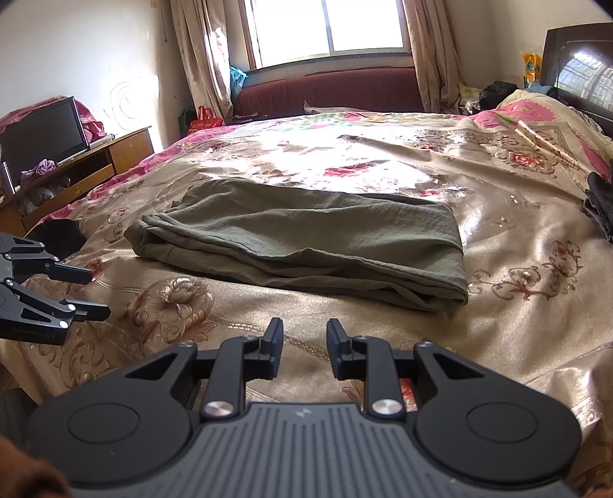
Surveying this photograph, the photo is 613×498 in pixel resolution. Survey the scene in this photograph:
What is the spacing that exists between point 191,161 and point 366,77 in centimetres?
187.0

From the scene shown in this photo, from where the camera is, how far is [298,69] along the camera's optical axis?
2158 millimetres

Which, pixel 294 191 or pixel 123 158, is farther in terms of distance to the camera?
pixel 123 158

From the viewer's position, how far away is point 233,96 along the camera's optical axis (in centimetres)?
227.6

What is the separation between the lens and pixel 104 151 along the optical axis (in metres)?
1.280

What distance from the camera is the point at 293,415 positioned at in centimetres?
5.2

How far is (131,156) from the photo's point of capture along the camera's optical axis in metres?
1.445

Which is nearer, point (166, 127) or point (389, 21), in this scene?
point (389, 21)

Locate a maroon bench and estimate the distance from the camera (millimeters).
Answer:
[329,91], 2059 millimeters

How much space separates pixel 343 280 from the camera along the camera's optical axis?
22.9 cm

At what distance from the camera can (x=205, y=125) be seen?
2305 mm

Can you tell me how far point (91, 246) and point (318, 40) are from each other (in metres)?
2.590

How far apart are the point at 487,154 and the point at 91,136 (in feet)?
7.251

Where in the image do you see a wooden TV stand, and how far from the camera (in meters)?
(76, 164), 1.161 meters

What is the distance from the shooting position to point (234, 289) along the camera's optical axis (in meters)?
0.234

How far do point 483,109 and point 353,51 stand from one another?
52.95 inches

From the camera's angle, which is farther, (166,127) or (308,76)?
(166,127)

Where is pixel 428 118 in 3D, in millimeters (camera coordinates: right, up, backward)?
(529, 583, -1019)

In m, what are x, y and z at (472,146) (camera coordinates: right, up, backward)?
(0.454, 0.297, -0.626)
